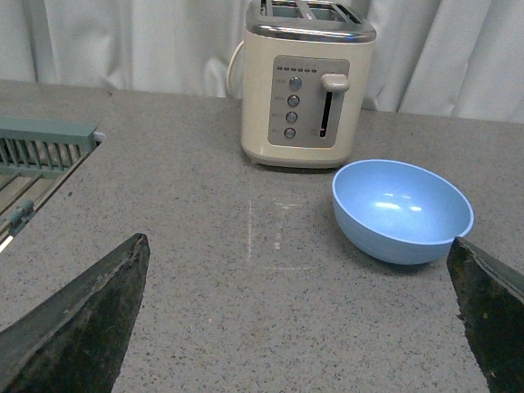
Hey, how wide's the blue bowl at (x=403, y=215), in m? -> Roughly 0.129 metres.
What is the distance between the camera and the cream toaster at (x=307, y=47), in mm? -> Around 399 millimetres.
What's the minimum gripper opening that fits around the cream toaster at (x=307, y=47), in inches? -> It measures about 5.7 inches.
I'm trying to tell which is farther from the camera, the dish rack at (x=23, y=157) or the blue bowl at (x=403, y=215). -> The dish rack is further away.
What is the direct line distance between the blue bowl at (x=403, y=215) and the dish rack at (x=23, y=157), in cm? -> ~59.5 centimetres
